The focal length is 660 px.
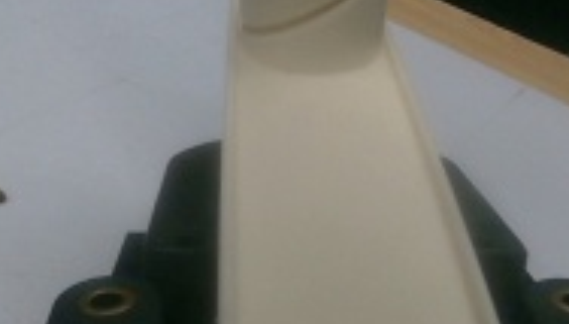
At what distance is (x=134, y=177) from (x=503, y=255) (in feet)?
0.537

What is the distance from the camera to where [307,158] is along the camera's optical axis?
0.090 metres

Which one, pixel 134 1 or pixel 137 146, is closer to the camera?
pixel 137 146

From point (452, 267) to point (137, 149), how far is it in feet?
0.582

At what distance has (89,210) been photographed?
20.9 cm

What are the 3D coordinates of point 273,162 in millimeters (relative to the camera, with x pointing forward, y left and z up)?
(90, 2, 0)

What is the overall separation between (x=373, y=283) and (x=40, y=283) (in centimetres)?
13.5

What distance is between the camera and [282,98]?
0.099 metres

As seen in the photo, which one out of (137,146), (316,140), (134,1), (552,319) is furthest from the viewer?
(134,1)

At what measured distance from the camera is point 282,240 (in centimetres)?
8.1

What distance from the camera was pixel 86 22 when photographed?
0.304 meters

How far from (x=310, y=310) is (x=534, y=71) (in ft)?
1.106

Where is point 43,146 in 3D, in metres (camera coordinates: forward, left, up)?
(0.230, 0.085, 0.005)

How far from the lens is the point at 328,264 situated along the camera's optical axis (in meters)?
0.078

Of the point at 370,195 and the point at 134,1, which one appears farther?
the point at 134,1

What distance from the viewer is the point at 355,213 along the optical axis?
0.083 meters

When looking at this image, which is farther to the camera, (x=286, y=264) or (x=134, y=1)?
(x=134, y=1)

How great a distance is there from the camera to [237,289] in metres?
0.076

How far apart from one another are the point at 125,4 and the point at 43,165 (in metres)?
0.129

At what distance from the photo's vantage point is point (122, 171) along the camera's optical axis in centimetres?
22.7

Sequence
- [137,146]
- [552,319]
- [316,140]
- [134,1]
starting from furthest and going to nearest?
[134,1], [137,146], [316,140], [552,319]

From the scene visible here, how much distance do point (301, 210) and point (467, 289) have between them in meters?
0.022

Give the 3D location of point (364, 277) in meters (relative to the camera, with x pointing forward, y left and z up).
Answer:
(0.077, -0.009, -0.013)
